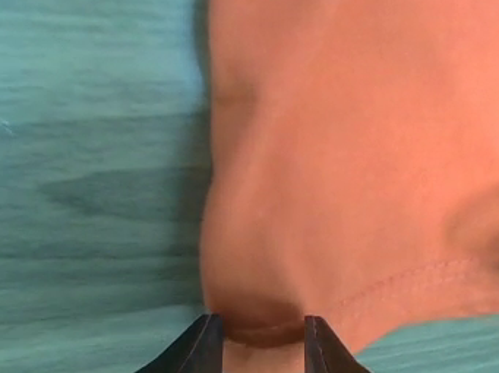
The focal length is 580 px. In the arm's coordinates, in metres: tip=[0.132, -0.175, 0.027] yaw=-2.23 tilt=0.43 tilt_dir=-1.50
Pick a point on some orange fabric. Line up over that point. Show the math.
Orange fabric: pixel (480, 100)
Going straight down, the gripper lands at: (248, 305)
Gap right in the image ≈ 0.067 m
Gap up in the image ≈ 0.049 m
Image right, in the arm's axes = (cos(yaw), sin(yaw)) = (cos(-2.23), sin(-2.23)) = (-0.612, -0.790)
Image up, in the arm's axes = (-sin(yaw), cos(yaw)) = (0.790, -0.612)
Move = gap right × image right + gap up × image up = 0.067 × (-0.612, -0.790) + 0.049 × (0.790, -0.612) = (-0.002, -0.083) m
New position = tip + move = (0.132, -0.175) + (-0.002, -0.083) = (0.130, -0.258) m
Length of the move = √((-0.002)² + (-0.083)²) = 0.083 m
Lined up to begin with (within 0.02 m)? 0.083 ≥ 0.02, so no
